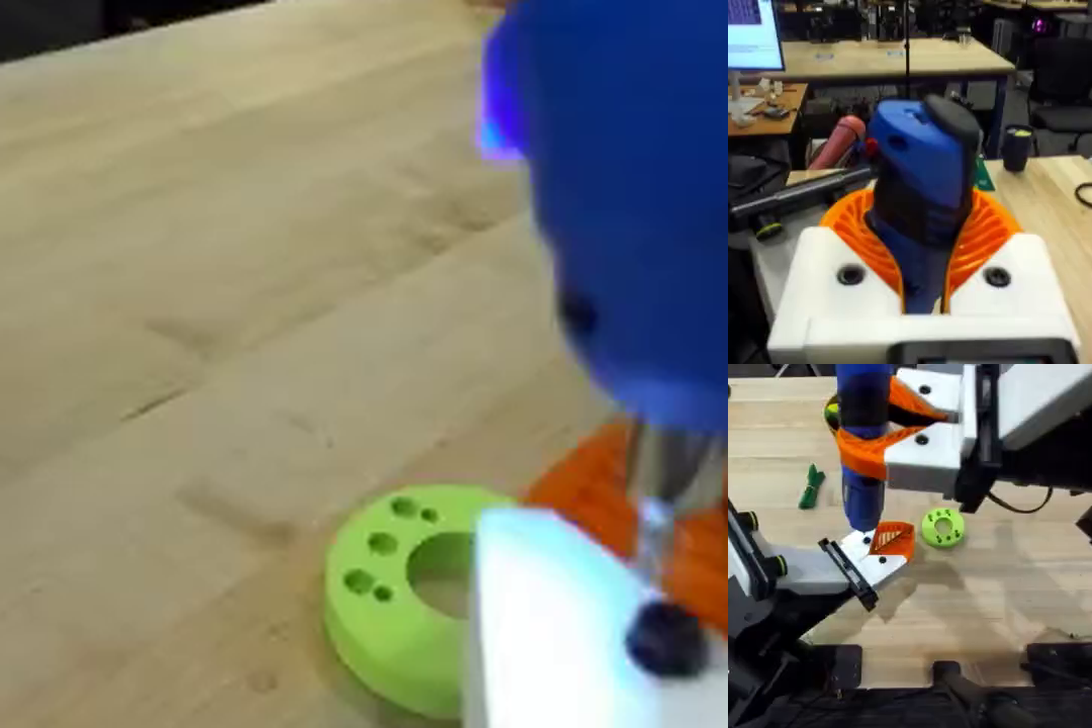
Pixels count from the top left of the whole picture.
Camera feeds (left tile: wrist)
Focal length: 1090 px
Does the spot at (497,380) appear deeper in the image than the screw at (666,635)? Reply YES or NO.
YES

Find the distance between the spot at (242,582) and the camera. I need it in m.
~0.358 m

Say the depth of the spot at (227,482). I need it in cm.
~39.4 cm

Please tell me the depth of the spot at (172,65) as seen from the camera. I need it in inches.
~27.2 in

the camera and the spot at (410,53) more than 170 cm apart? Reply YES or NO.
NO

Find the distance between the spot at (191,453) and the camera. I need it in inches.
~15.9 in

